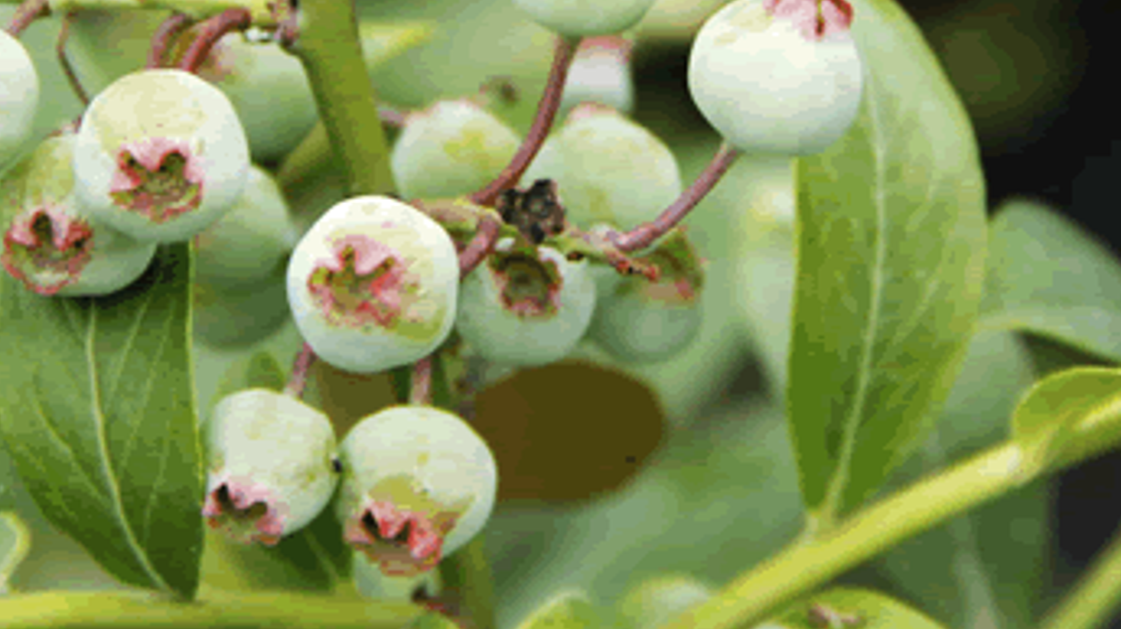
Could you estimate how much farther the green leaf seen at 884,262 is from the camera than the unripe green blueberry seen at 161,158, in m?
approx. 0.037 m
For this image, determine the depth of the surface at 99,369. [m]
approx. 0.199 m
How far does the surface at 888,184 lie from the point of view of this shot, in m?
approx. 0.218 m
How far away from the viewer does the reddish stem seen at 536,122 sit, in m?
approx. 0.200 m
